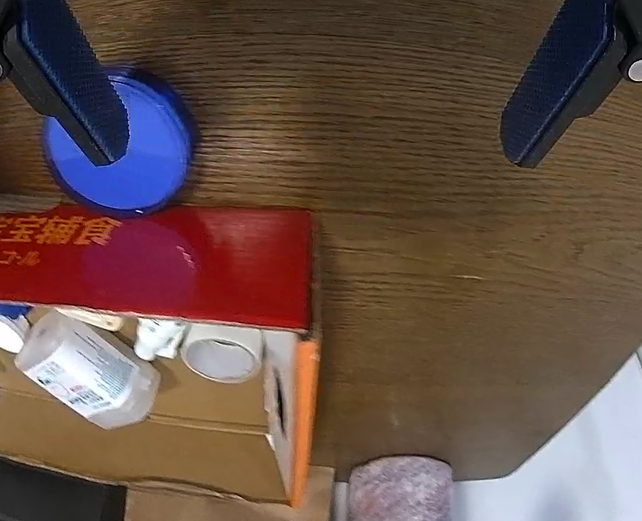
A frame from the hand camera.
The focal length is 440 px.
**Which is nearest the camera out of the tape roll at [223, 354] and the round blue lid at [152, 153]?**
round blue lid

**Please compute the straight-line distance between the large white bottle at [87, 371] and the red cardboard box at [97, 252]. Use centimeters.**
10.0

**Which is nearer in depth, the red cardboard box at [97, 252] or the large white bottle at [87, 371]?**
red cardboard box

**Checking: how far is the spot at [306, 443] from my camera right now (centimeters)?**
20.3

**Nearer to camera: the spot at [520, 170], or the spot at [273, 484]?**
spot at [520, 170]

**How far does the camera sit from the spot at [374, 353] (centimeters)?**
27.1

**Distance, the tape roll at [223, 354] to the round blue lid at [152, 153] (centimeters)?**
12.6

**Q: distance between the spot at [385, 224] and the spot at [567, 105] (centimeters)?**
12.8

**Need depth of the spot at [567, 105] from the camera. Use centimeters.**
7.6

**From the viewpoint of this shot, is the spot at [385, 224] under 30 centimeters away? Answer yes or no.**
Yes

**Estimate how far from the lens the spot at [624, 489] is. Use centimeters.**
44.9

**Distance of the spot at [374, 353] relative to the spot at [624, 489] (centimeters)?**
50.2

